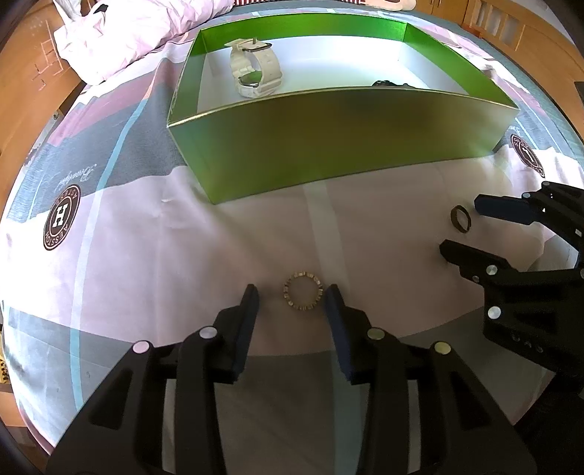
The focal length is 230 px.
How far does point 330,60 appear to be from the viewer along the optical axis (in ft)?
0.744

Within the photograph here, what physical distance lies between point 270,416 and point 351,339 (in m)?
0.072

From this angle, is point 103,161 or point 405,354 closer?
point 405,354

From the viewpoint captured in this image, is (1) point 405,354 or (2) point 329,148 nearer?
(1) point 405,354

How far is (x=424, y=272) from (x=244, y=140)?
5.06 inches

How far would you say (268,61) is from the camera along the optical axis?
0.503ft

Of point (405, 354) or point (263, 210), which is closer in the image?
point (405, 354)

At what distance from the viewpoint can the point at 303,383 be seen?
0.104 m

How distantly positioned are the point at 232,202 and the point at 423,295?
13.6cm

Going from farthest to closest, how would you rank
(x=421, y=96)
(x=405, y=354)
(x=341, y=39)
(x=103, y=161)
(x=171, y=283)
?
1. (x=341, y=39)
2. (x=103, y=161)
3. (x=171, y=283)
4. (x=421, y=96)
5. (x=405, y=354)

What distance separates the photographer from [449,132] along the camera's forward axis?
0.410ft

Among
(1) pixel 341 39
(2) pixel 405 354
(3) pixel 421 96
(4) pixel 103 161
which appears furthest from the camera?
(1) pixel 341 39

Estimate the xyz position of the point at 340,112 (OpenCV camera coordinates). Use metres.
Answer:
(0.024, -0.062, 0.100)

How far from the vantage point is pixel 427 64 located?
189 mm

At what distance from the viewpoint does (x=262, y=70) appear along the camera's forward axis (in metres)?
0.155

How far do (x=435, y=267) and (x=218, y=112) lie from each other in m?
0.149

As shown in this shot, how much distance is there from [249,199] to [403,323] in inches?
4.84

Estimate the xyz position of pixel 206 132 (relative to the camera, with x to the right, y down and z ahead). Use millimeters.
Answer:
(-39, -49, 93)

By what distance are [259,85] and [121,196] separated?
157 mm

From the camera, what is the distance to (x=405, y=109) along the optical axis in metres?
0.102

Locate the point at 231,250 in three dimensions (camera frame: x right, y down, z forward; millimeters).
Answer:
(-36, 8, 134)

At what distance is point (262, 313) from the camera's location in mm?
120

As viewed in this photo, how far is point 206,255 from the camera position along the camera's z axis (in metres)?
0.133
